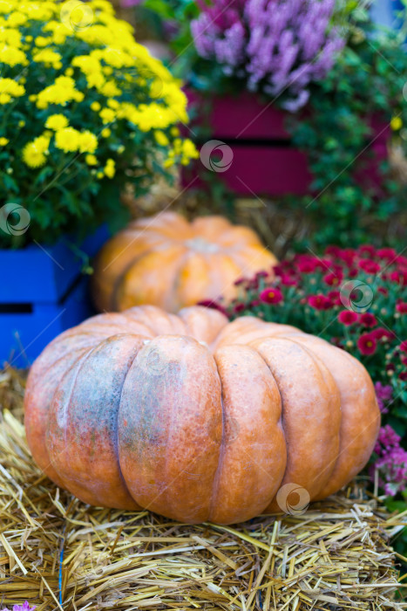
**Question:** Can you tell how far the large orange pumpkin at pixel (198,413) is from the camera? (Unit: cm) Tell me briefly.
**Answer:** Estimated at 93cm.

**Question:** How far apart, point to point, are the smaller orange pumpkin at pixel (175,263) and the spot at (150,470)? (Unit: cm) Tell me briefly.
**Answer:** Just about 48cm.

**Question:** Determine whether the smaller orange pumpkin at pixel (175,263) is located at a distance greater than 60cm from the camera. True or false?
**Answer:** True

**Question:** Check whether the distance from the camera to the spot at (260,186) is below 90cm. True or false?
**Answer:** False

**Question:** What depth would a depth sensor at the camera report for the magenta planter box at pixel (264,148)? (Unit: cm) Tell me briefly.
**Answer:** It's roughly 153cm from the lens.

**Question:** Depth reading at the spot at (150,470)? (Unit: cm) Tell me briefly.
**Answer:** Close to 94cm.

